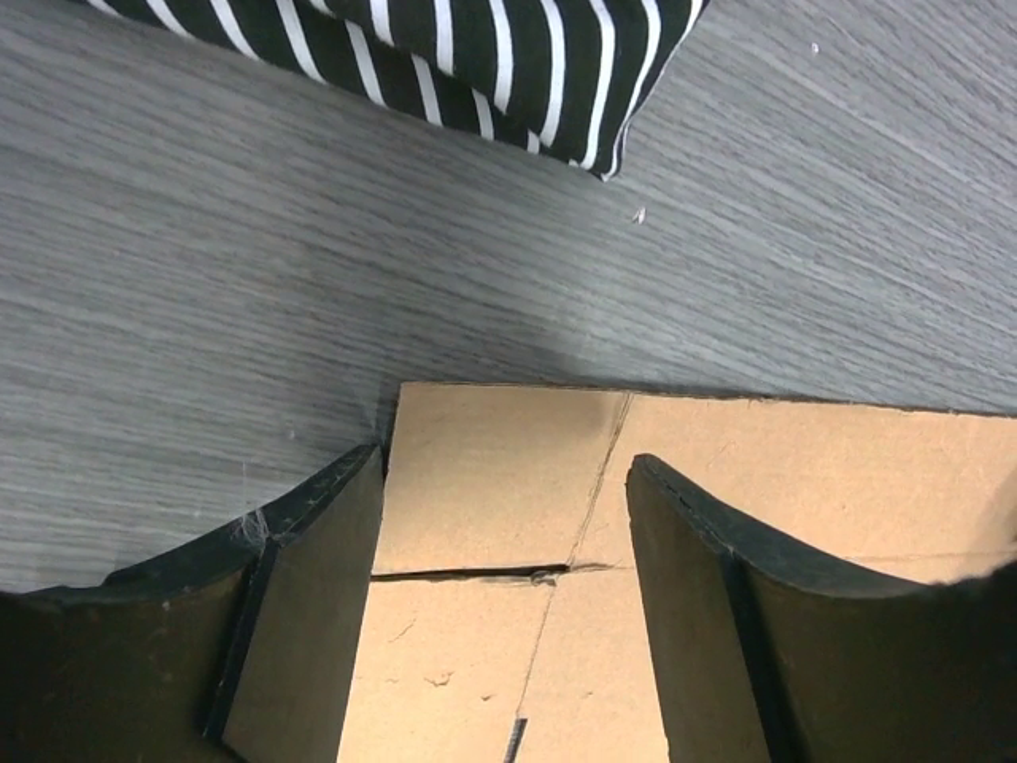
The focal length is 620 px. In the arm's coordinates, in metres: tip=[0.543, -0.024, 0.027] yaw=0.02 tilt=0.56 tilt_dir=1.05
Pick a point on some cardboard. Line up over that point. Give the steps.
Cardboard: at (506, 477)
Going straight down, the gripper lands at: (491, 441)
Error right in the image ≈ 0.004 m
Error up in the image ≈ -0.011 m
Image right, in the arm's axes = (cos(yaw), sin(yaw)) = (cos(0.02), sin(0.02)) = (1.000, 0.020)
Image up, in the arm's axes = (-sin(yaw), cos(yaw)) = (-0.020, 1.000)
Move = error right × image right + error up × image up = 0.004 × (1.000, 0.020) + (-0.011) × (-0.020, 1.000) = (0.004, -0.011) m
Goal = tip + move = (0.543, -0.024) + (0.004, -0.011) = (0.547, -0.035) m
Length of the move = √(0.004² + (-0.011)²) = 0.012 m
Already lined up (within 0.02 m)? 0.012 < 0.02, so yes
